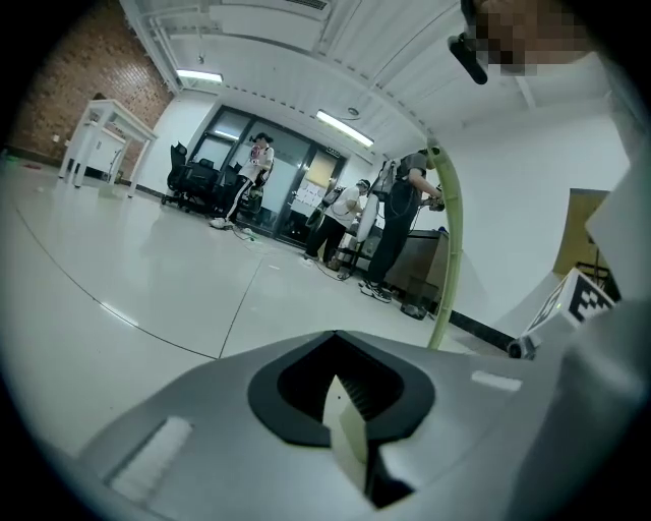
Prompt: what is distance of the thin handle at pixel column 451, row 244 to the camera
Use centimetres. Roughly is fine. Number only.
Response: 15

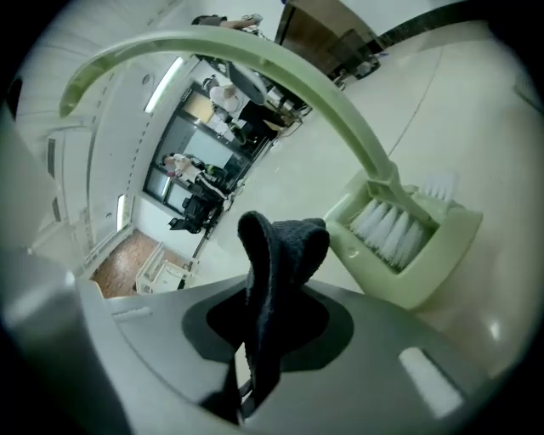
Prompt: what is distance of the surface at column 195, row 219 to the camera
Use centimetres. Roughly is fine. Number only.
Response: 247

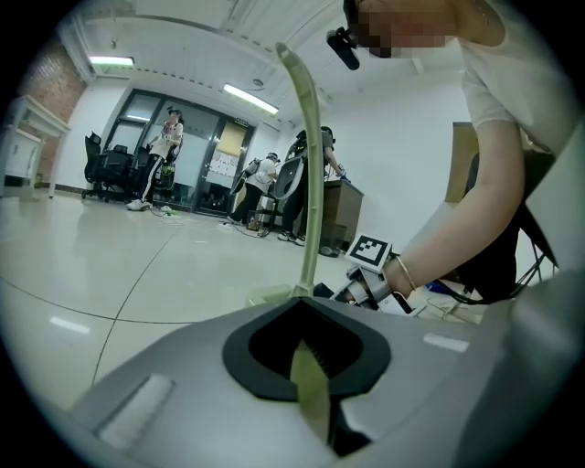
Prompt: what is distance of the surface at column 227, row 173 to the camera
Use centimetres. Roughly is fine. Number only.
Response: 293

